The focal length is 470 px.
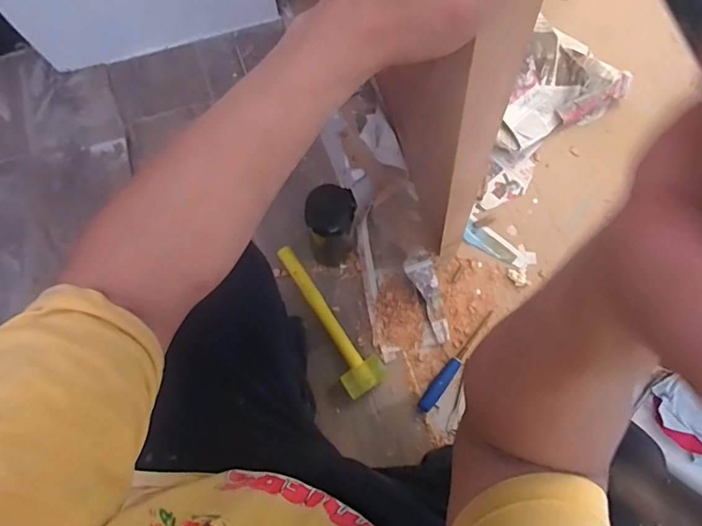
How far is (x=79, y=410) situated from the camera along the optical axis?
253mm

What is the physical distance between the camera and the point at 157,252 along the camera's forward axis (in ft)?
0.94

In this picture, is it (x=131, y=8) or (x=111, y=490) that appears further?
(x=131, y=8)

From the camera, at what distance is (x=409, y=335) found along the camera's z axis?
3.019 ft

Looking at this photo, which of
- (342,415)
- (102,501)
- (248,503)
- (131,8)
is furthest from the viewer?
(131,8)

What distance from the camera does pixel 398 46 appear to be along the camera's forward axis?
0.24 meters

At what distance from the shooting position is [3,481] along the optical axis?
8.70 inches

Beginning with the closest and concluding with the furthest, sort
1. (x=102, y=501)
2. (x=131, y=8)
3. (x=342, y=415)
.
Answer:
(x=102, y=501) → (x=342, y=415) → (x=131, y=8)

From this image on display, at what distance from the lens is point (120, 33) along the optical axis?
40.17 inches

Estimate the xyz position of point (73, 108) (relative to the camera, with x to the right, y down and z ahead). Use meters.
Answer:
(-0.622, -0.345, 1.061)

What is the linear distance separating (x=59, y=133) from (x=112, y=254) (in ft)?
3.03

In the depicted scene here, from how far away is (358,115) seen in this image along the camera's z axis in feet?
3.29

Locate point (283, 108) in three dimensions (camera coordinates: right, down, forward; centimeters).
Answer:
(-3.8, -8.7, 26.7)

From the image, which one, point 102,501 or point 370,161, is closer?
point 102,501

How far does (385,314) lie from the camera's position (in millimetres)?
916

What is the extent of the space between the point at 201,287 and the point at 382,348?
2.058ft

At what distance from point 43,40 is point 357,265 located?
81.8 centimetres

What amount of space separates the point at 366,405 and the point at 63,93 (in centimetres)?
94.5

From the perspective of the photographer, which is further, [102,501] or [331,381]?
[331,381]

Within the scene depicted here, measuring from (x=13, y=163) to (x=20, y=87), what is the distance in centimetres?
18.4

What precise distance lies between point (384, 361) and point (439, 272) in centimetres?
20.4

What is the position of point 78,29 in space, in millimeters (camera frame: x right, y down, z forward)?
(-576, -493, 1001)

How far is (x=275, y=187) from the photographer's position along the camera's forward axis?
309 millimetres
